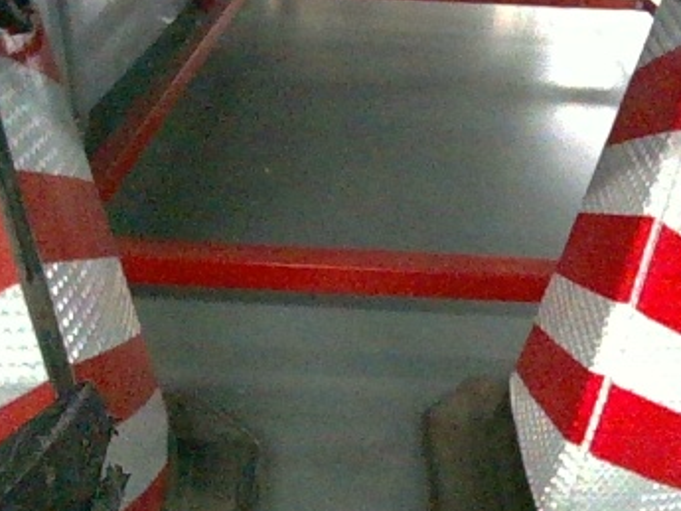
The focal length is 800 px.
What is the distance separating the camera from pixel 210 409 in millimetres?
800

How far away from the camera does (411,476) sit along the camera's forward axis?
2.622ft

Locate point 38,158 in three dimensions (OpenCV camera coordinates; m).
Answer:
(-0.178, -0.057, 0.480)

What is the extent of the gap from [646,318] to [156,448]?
1.285 feet

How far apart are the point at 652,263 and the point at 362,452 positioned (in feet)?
1.321

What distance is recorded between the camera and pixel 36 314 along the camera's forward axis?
470 millimetres

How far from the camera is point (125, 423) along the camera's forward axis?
58.3 cm

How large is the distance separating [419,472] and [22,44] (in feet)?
1.787

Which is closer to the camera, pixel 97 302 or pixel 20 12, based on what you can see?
pixel 20 12

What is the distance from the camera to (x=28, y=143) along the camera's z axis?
47.0 centimetres

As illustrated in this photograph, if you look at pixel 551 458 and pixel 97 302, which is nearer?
pixel 97 302

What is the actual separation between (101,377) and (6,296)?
9.9 centimetres

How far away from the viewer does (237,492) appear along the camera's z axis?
0.715m

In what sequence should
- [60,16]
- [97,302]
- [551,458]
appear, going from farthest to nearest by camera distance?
[60,16] → [551,458] → [97,302]

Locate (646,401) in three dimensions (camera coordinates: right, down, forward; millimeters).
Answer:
(225, 108, 578)

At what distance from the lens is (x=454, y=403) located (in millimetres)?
853

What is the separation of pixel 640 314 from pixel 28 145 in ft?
1.348

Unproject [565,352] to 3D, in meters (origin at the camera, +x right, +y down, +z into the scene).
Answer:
(0.182, 0.079, 0.640)

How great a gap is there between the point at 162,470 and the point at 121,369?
0.128 meters

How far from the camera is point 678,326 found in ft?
1.809

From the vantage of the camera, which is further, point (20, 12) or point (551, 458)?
point (551, 458)

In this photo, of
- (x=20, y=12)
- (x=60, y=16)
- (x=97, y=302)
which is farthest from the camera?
(x=60, y=16)

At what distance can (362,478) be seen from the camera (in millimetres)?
799
